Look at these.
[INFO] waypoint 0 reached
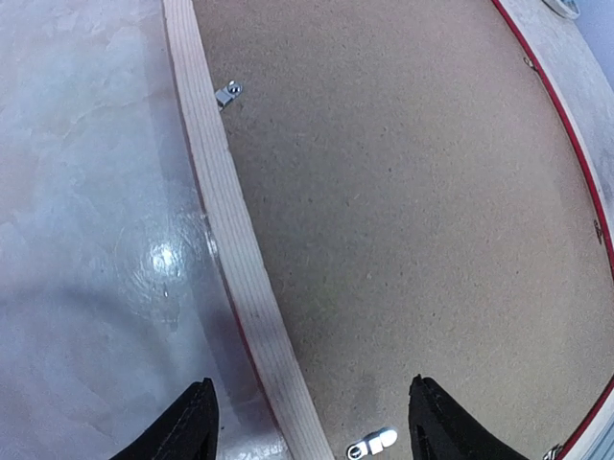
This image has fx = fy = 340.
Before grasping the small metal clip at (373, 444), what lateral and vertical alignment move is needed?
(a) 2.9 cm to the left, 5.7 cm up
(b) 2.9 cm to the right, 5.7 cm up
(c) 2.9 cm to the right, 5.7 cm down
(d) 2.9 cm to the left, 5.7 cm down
c

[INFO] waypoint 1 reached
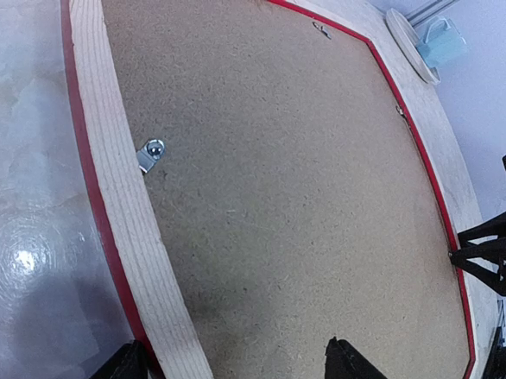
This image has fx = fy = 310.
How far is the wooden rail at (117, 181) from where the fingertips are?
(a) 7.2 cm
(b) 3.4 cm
a

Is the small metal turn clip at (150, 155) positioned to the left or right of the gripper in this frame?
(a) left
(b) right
a

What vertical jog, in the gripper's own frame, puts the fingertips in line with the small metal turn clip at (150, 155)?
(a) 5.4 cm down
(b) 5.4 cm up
b

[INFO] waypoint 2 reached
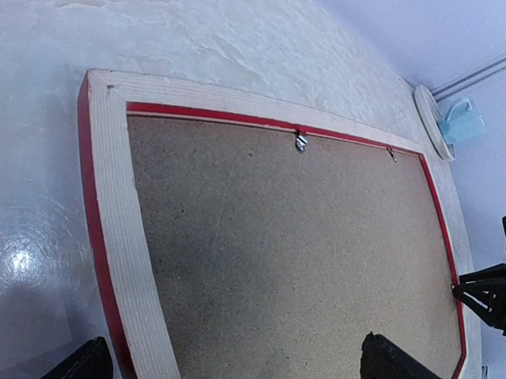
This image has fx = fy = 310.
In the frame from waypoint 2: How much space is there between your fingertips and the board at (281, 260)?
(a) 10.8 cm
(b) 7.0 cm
b

